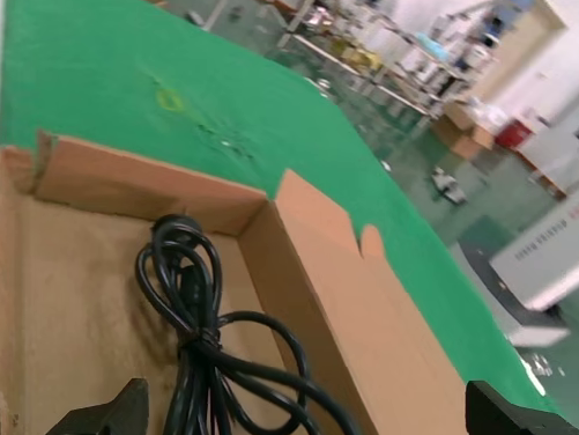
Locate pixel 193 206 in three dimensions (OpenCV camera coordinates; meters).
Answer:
(-0.077, -0.009, 0.362)

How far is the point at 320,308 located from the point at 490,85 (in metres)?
6.585

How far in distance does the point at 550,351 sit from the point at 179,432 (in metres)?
3.098

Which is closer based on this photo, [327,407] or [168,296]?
[327,407]

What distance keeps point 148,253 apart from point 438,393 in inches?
10.93

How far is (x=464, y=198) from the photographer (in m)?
4.012

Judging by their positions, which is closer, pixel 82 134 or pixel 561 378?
pixel 82 134

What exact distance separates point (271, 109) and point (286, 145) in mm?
93

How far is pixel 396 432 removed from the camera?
29.3 cm

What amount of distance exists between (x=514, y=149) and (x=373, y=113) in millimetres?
3076

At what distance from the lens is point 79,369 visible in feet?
0.791

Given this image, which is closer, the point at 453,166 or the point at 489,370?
the point at 489,370

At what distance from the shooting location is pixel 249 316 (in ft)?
0.961

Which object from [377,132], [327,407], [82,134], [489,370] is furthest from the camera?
[377,132]

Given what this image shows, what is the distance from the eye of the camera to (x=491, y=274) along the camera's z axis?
2263 mm

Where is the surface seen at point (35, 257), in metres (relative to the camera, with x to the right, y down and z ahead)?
(-0.154, 0.024, 0.269)

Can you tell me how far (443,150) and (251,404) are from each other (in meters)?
5.002

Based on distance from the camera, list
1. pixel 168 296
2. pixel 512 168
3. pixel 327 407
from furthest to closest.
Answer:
pixel 512 168 > pixel 168 296 > pixel 327 407

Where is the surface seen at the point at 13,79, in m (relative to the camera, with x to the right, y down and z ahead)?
(-0.237, -0.118, 0.373)

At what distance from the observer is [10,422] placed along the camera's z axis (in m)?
0.174

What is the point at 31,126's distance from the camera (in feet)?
1.140

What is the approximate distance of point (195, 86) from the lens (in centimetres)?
58.4

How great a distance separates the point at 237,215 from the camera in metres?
0.391
